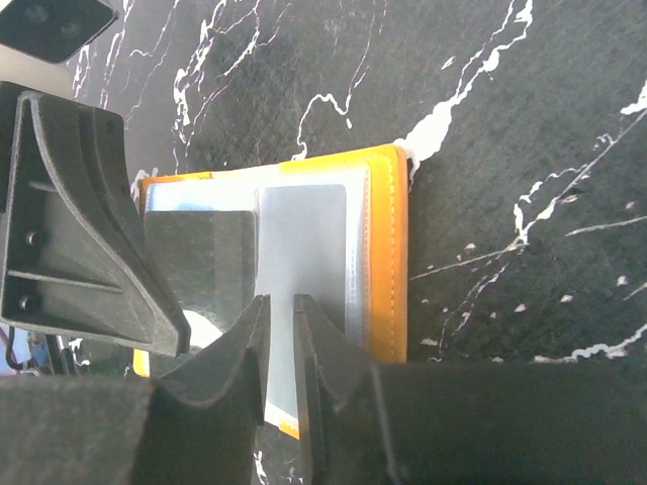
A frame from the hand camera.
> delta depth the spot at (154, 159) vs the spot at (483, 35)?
approx. 5.1 in
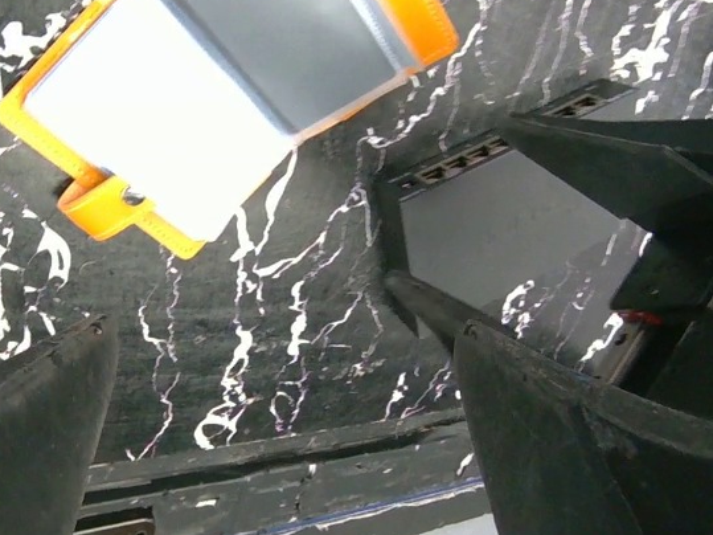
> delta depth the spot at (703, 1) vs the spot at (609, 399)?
approx. 9.2 in
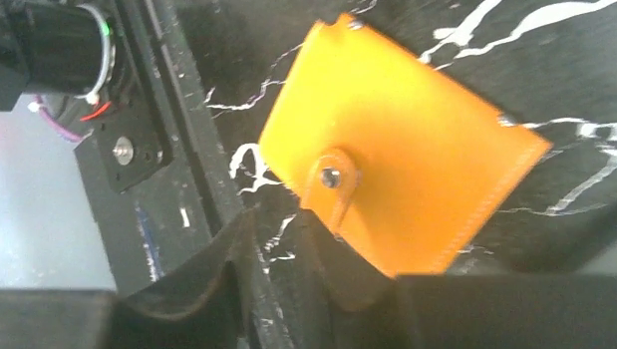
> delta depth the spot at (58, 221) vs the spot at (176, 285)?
approx. 11.7 in
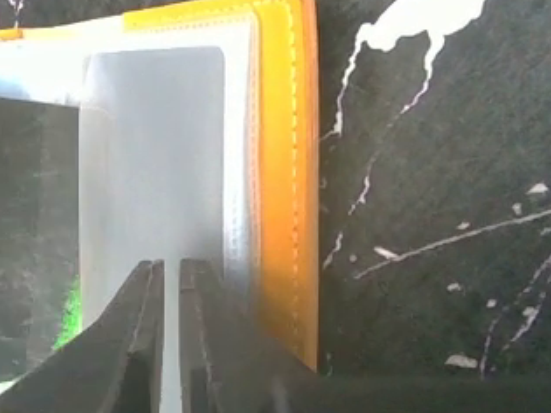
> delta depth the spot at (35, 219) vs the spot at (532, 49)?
approx. 2.8 in
